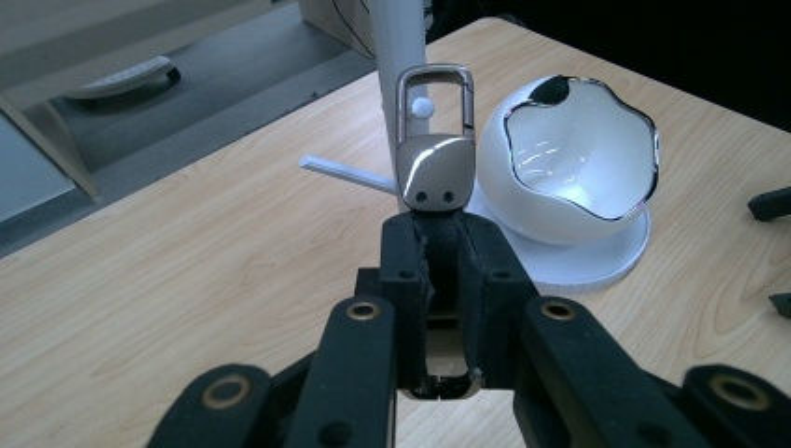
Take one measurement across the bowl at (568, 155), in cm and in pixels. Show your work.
Actual span ≈ 12.2 cm
Edges: (567, 77), (567, 243)
Span in the image = 243 − 77 = 166 px
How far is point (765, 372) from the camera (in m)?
0.269
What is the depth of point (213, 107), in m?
1.503
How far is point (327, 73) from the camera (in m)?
1.594
